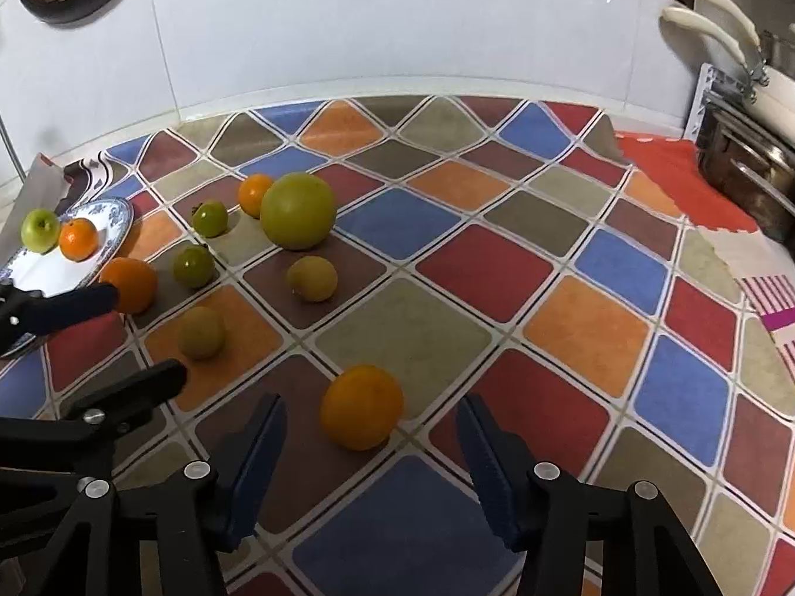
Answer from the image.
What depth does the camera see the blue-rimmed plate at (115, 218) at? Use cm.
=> The distance between the lens and the blue-rimmed plate at (115, 218) is 28.1cm.
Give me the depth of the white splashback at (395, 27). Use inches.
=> The estimated depth of the white splashback at (395, 27) from the camera is 12.1in.
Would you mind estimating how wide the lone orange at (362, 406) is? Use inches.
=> The span of the lone orange at (362, 406) from edge to edge is 1.2in.
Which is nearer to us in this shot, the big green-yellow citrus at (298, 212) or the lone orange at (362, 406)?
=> In the comparison between the big green-yellow citrus at (298, 212) and the lone orange at (362, 406), the closer to the camera is the lone orange.
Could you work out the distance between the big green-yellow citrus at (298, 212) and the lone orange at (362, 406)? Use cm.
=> The lone orange at (362, 406) lies at a distance from the big green-yellow citrus at (298, 212) of about 12.8cm.
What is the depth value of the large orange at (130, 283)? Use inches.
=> The distance between the lens and the large orange at (130, 283) is 7.4in.
